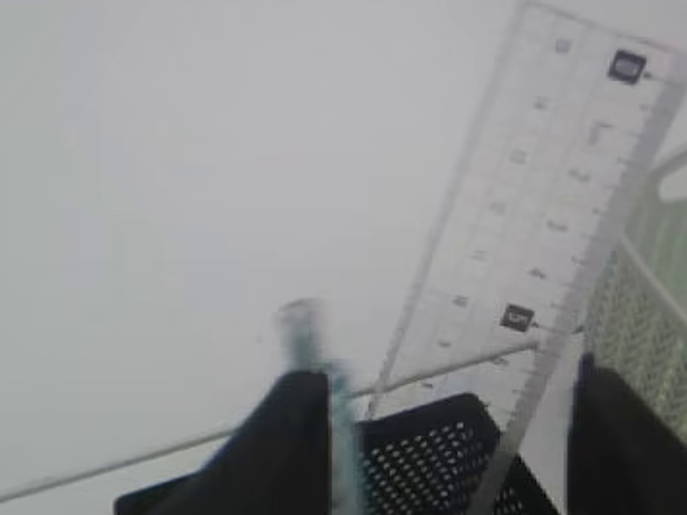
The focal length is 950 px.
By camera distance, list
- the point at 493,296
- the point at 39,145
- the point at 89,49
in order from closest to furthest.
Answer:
the point at 493,296 → the point at 39,145 → the point at 89,49

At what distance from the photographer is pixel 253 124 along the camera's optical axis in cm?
45.5

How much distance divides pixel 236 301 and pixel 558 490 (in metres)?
0.135

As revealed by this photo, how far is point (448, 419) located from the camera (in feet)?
0.629

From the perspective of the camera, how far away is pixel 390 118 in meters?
0.473

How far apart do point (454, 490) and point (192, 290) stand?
0.614 feet

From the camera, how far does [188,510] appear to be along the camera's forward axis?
89 mm

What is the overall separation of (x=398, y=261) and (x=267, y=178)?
0.246ft

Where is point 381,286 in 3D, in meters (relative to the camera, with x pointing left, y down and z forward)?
(-0.015, 0.011, 0.377)

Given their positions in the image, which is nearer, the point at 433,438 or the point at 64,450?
the point at 433,438

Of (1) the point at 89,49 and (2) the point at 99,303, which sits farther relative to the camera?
(1) the point at 89,49

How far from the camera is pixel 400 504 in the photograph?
202 millimetres

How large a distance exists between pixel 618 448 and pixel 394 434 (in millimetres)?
96

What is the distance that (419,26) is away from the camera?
554 millimetres

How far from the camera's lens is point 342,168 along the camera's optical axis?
0.436 metres

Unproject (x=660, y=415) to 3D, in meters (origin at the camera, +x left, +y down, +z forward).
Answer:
(-0.089, 0.044, 0.264)

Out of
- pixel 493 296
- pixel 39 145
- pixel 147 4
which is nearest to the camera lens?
pixel 493 296

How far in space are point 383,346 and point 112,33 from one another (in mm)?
252

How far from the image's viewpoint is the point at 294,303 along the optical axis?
0.366 metres

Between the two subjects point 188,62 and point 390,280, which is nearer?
point 390,280

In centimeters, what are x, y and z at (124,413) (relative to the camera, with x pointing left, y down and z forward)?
(7.0, 5.0, 32.0)

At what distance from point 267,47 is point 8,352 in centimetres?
24.0

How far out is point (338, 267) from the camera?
1.256 ft
